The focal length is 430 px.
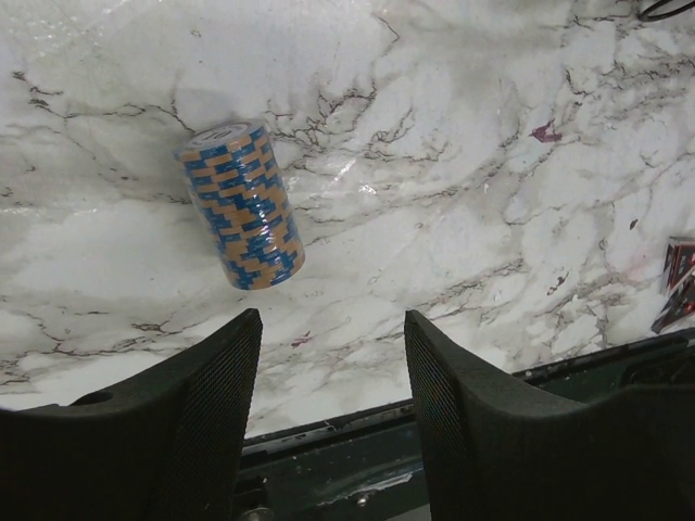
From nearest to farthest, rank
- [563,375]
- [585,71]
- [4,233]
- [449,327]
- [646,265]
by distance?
1. [4,233]
2. [585,71]
3. [449,327]
4. [646,265]
5. [563,375]

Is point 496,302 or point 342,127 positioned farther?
point 496,302

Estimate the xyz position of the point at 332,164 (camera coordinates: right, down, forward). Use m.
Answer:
(-0.010, -0.053, 0.222)

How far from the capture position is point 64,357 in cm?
21.2

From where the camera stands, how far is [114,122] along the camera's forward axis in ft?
0.57

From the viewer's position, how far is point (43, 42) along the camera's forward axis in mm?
155

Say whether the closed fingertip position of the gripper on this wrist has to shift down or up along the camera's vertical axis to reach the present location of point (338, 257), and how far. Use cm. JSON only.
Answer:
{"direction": "up", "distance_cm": 2.4}

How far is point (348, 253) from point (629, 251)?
0.27 meters

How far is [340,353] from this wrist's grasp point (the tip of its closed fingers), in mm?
143

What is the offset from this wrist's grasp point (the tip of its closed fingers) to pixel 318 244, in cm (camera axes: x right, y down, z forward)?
(-1.2, -3.1, 9.2)

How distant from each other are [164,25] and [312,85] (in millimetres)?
65

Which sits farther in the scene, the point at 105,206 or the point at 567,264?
the point at 567,264

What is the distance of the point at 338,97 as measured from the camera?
20.7 centimetres

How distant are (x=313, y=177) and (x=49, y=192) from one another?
117 millimetres

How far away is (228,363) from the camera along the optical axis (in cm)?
10.9

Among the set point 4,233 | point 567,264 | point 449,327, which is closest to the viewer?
point 4,233

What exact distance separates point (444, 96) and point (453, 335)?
176 mm

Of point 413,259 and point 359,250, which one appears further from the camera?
point 413,259

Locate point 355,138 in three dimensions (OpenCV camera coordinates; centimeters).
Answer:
(0.2, -6.6, 22.1)

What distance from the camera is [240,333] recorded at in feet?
0.40

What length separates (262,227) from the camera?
17.9 centimetres

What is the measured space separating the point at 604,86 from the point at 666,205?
0.501 feet

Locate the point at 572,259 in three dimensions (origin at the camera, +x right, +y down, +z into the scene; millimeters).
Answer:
(179, -5, 342)

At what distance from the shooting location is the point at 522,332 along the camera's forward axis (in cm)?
36.0

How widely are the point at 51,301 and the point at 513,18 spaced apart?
27.3 cm

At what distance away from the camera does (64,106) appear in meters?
0.17

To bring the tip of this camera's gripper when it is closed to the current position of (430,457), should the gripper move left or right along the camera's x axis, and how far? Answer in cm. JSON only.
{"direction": "right", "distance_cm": 2.6}
